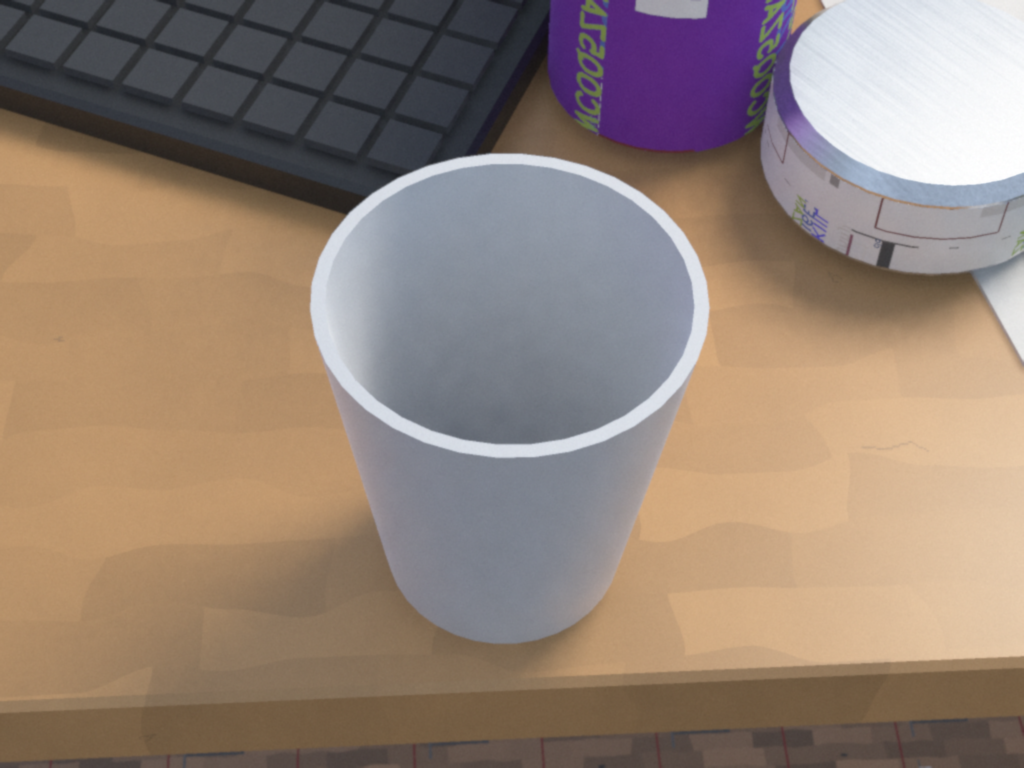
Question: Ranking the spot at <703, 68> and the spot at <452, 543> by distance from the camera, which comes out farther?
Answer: spot at <703, 68>

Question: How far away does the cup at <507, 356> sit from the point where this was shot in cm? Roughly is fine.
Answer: 43

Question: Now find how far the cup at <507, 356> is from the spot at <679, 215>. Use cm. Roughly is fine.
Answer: 10

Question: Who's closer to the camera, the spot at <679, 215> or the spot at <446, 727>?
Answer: spot at <446, 727>

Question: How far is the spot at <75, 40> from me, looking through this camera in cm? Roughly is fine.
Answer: 52

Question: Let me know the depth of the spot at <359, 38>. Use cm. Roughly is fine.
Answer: 53

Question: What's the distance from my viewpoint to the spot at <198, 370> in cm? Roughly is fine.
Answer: 47

